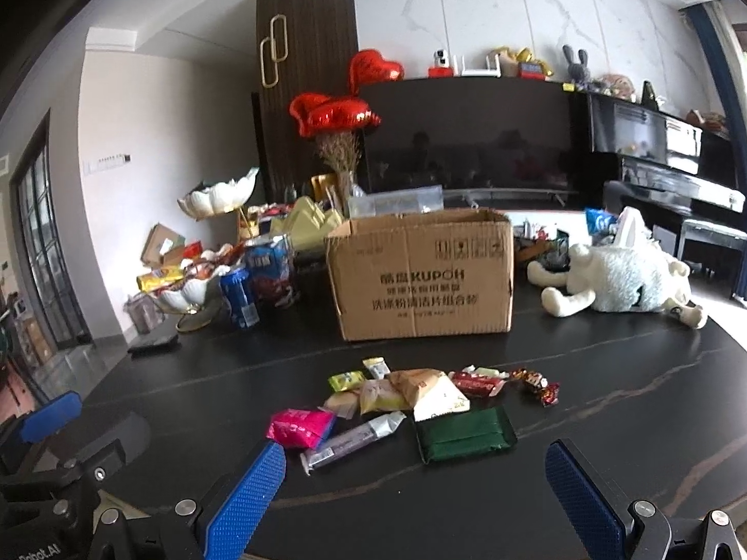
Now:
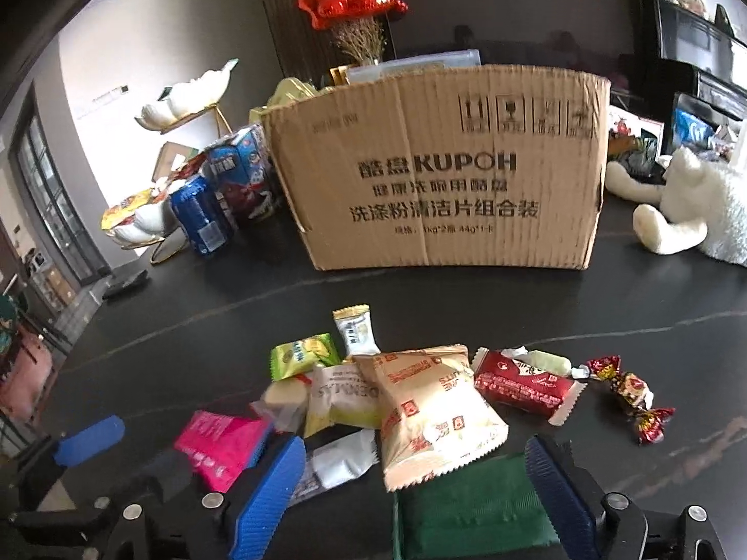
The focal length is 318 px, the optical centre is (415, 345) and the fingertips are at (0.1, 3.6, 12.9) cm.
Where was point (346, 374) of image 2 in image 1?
[383, 381]
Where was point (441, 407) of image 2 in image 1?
[436, 386]
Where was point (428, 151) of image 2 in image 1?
[418, 270]
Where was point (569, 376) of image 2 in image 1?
[498, 377]
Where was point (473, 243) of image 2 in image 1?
[441, 321]
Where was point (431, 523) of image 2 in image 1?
[437, 441]
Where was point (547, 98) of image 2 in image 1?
[479, 238]
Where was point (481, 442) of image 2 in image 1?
[456, 405]
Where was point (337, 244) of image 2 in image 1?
[361, 323]
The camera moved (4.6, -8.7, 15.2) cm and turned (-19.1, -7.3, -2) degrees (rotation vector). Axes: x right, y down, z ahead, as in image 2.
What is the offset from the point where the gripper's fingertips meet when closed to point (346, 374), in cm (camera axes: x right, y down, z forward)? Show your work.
Match in image 1: (383, 381)
Lens distortion: small
Corrected for the turn = (383, 381) rotated by (19.1, 7.3, 2) degrees = (424, 273)
Parallax in y = 273 - 374 = -101 px
Pixels from centre = 273 - 345 = -72 px
Depth = (focal length · move down - pixels from centre · move ahead) / parallax = (318 · (-8.7) - (-72) · 15.2) / (-101) = (-2766.6 - (-1094.4)) / (-101) = -1672.2 / (-101) = 16.6 cm
Right of the camera = (x - centre x) · depth / focal length = (346 - 415) · 16.6 / 318 = -3.6 cm
Down from the camera = (y - centre y) · depth / focal length = (374 - 345) · 16.6 / 318 = 1.5 cm
From the fingertips = (right, down, depth) - fingertips = (-3.6, 1.5, 16.6) - (0.1, 3.6, 12.9) = (-3.7, -2.1, 3.7) cm
Between the fingers? no
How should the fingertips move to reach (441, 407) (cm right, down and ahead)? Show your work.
Match in image 1: (436, 386)
Lens distortion: small
Corrected for the turn = (436, 386) rotated by (19.1, 7.3, 2) degrees = (479, 280)
Parallax in y = 280 - 407 = -127 px
Pixels from centre = 280 - 345 = -65 px
Depth = (focal length · move down - pixels from centre · move ahead) / parallax = (318 · (-8.7) - (-65) · 15.2) / (-127) = (-2766.6 - (-988)) / (-127) = -1778.6 / (-127) = 14.0 cm
Right of the camera = (x - centre x) · depth / focal length = (441 - 415) · 14.0 / 318 = 1.1 cm
Down from the camera = (y - centre y) · depth / focal length = (407 - 345) · 14.0 / 318 = 2.7 cm
From the fingertips = (right, down, depth) - fingertips = (1.1, 2.7, 14.0) - (0.1, 3.6, 12.9) = (1.0, -0.9, 1.1) cm
Between the fingers? maybe
